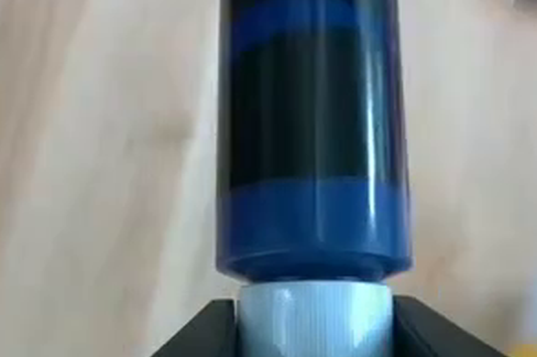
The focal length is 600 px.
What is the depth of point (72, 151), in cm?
18.1
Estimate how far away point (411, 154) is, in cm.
19.7
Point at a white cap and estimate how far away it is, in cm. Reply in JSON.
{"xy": [312, 323], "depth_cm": 8.9}
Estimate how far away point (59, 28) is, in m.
0.195
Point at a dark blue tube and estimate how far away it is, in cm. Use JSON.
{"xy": [312, 163], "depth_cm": 9.1}
